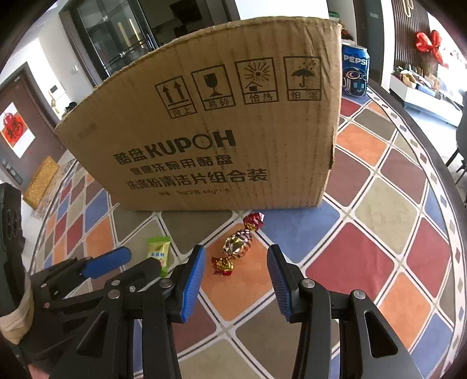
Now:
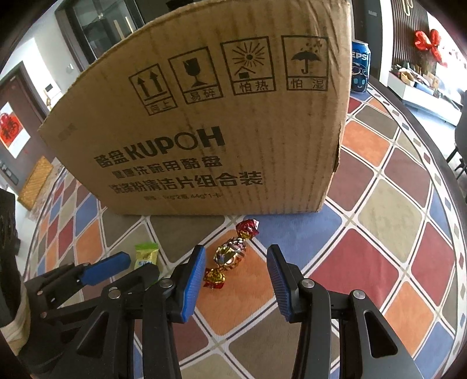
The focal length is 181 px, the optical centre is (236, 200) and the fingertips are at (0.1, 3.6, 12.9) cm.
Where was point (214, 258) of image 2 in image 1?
[224, 247]
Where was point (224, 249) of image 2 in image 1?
[233, 239]
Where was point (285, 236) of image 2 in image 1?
[287, 229]
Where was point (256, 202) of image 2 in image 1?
[261, 197]
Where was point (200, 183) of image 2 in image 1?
[212, 179]
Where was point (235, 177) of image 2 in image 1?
[244, 174]
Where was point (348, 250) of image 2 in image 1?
[346, 243]
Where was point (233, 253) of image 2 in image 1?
[240, 243]
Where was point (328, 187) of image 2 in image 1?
[326, 183]
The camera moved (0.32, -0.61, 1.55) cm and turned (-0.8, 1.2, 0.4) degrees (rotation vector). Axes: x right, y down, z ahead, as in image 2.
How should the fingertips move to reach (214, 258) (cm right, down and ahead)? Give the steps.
Match in image 1: (224, 247)
Lens distortion: too large to triangulate
Depth by eye ~ 12.5 cm
Right of the camera ~ -1.5 cm
Down from the camera ~ 4.2 cm
Offset = (right, down, depth) - fingertips = (-1.5, 4.2, 12.5) - (0.1, 3.6, 12.9) = (-1.6, 0.6, -0.4) cm
Between the fingers? yes
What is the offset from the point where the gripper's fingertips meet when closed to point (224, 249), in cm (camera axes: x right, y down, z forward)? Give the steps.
Match in image 1: (233, 239)
Lens distortion: small
Corrected for the turn = (233, 239) rotated by (0.8, -1.2, -0.4) degrees = (229, 236)
Disparity in y = 236 - 249 = -13 px
Pixels from centre = 236 - 200 = 36 px
Depth = (focal length * move down - pixels from centre * move ahead) / disparity = (181 * (-0.61) - 36 * 1.55) / (-13) = (-110.41 - 55.8) / (-13) = -166.21 / (-13) = 12.8 cm
Right of the camera = (x - centre x) * depth / focal length = (224 - 236) * 12.8 / 181 = -0.8 cm
Down from the camera = (y - centre y) * depth / focal length = (249 - 200) * 12.8 / 181 = 3.5 cm
Offset = (right, down, depth) - fingertips = (-0.8, 3.5, 12.8) - (0.1, 3.6, 12.9) = (-0.9, -0.1, -0.1) cm
Between the fingers? yes
